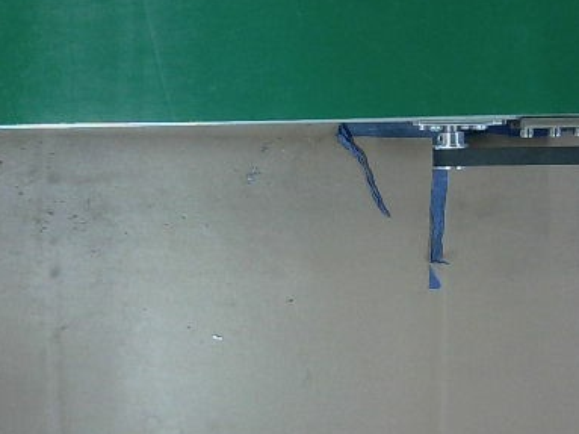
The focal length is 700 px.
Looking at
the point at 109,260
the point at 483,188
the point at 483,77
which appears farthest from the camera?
the point at 109,260

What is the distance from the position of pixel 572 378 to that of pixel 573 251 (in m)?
0.083

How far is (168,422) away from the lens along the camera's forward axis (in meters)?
0.470

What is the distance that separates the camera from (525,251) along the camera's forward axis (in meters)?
0.436

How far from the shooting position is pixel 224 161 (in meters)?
0.451

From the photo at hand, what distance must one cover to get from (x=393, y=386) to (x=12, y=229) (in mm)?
264

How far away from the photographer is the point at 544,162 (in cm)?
37.1

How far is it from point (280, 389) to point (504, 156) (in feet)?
0.682

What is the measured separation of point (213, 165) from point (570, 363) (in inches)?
10.30

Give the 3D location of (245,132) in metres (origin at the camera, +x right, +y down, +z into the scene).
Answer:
(-0.027, -0.053, 0.448)

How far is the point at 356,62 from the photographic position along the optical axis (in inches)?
14.46

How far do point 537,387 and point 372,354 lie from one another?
0.357ft

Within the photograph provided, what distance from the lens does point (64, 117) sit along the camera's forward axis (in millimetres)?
384

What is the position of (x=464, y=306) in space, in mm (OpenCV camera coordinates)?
(112, 57, 443)

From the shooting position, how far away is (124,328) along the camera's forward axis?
46.7cm

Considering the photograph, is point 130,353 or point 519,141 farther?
point 130,353

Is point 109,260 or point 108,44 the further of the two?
point 109,260

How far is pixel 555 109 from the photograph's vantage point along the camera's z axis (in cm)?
35.7

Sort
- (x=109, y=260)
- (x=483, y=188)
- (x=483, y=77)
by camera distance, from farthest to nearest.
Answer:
(x=109, y=260) > (x=483, y=188) > (x=483, y=77)

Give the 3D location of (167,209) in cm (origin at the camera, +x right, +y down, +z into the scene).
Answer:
(-7.7, -0.5, 45.7)

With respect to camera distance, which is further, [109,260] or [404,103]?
[109,260]

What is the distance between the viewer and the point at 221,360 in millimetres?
463

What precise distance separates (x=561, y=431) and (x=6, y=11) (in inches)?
16.23
